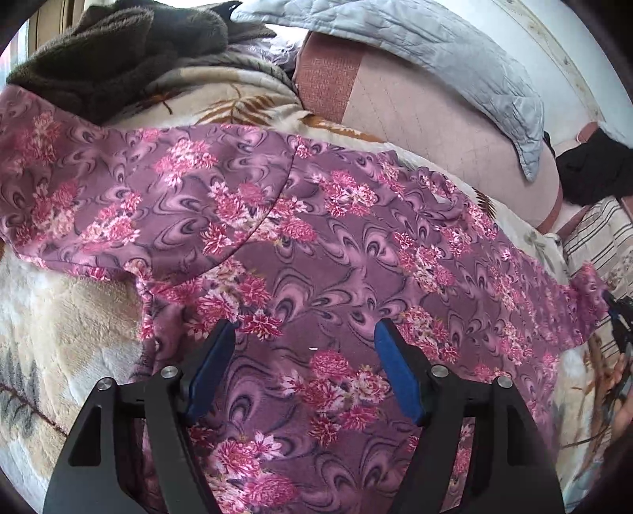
Please report the distance between the lens and the pink cushion @ (415, 119). Measure in mm. -> 333
Is pixel (206, 80) further back in the scene than pixel (169, 167)? -> Yes.
Which is the closer of the two, pixel (124, 315) or pixel (439, 70)? -> pixel (124, 315)
what is distance between the pink cushion @ (415, 119) and pixel (169, 167)
Measure in mm. -> 379
